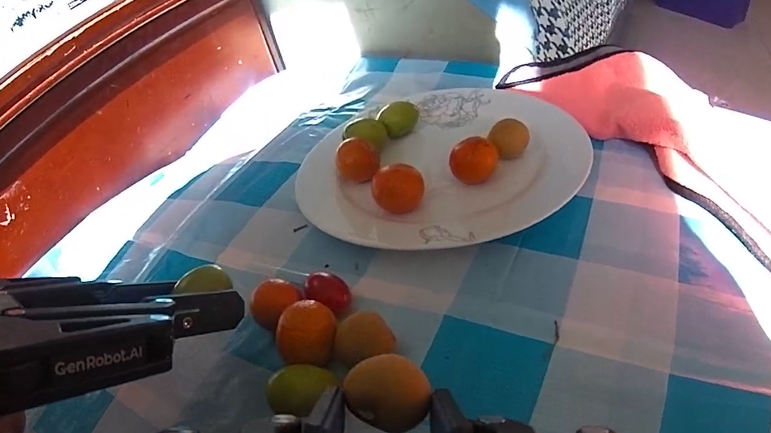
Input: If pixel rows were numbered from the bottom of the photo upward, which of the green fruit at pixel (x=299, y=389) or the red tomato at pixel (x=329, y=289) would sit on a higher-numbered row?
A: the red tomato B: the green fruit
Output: A
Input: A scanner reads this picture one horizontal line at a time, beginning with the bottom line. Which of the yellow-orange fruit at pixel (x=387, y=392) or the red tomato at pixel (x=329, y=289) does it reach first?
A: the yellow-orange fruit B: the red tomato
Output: A
